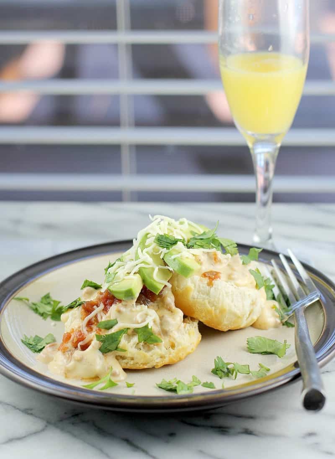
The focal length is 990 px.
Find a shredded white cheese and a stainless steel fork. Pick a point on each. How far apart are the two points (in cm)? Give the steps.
Shredded white cheese: at (153, 248), depth: about 59.4 cm
Stainless steel fork: at (301, 326), depth: about 57.2 cm
Gap across the image: about 9.7 cm
Depth gap = 59.4 - 57.2 = 2.2 cm
Total distance = sqrt(gap across the image^2 + depth gap^2) = sqrt(9.7^2 + 2.2^2) = 9.9 cm
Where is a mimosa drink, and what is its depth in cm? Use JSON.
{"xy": [263, 90], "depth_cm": 74.3}
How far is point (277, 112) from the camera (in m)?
0.750
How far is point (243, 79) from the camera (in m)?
0.745
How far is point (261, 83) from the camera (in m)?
0.741
